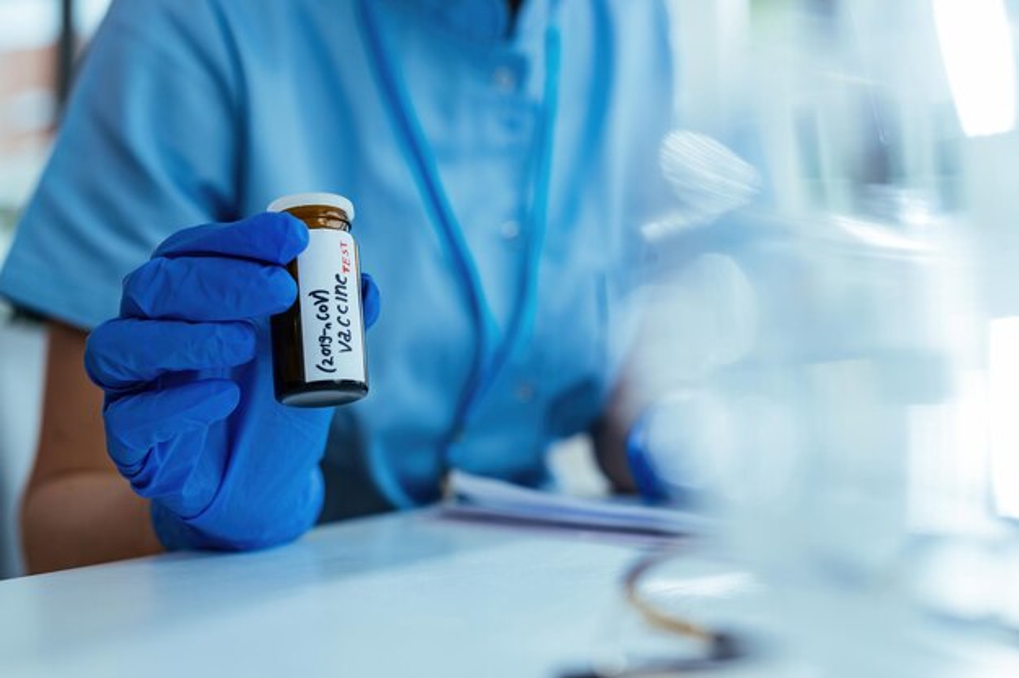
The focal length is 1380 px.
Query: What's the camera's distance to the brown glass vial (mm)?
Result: 498
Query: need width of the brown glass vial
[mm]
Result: 32
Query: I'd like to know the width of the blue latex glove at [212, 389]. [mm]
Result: 105
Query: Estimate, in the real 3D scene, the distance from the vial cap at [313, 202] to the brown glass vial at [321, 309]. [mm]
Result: 44
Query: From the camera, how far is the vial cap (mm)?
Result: 515
